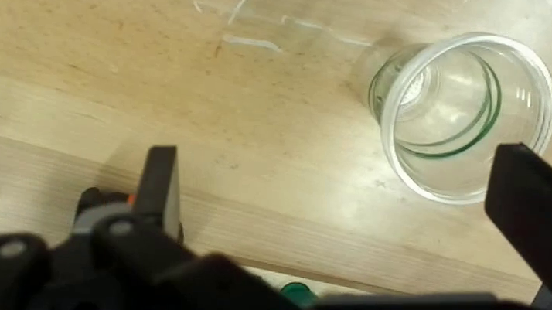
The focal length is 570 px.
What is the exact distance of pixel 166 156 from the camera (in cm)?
14.6

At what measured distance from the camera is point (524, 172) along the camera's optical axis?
0.484 ft

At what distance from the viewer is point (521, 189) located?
14.9 cm

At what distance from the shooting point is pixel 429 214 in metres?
0.485

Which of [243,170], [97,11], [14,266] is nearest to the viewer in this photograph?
[14,266]

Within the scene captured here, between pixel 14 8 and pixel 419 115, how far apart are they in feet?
1.013

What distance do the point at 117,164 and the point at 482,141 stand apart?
285 mm

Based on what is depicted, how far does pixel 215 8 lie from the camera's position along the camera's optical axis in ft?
1.326

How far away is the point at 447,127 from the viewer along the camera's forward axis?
1.492 feet

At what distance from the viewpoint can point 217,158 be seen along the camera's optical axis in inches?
17.32

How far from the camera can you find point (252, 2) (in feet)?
1.335

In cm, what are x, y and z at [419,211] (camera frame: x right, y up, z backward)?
(11.9, -4.7, -48.3)

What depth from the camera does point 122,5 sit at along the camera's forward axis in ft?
1.289

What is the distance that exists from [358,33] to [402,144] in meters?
0.093

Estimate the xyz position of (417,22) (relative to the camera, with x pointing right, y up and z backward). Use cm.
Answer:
(10.5, 9.9, -42.9)

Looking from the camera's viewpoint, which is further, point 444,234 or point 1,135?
point 444,234

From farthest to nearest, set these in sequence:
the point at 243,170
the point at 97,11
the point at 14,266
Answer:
the point at 243,170, the point at 97,11, the point at 14,266

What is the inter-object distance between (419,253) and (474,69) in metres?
0.161

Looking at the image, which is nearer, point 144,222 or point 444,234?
point 144,222

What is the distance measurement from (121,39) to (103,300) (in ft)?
1.055

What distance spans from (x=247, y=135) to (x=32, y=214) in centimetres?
17.8

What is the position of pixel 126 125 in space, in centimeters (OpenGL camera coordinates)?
(-11.3, 2.2, -42.1)

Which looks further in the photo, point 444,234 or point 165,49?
point 444,234
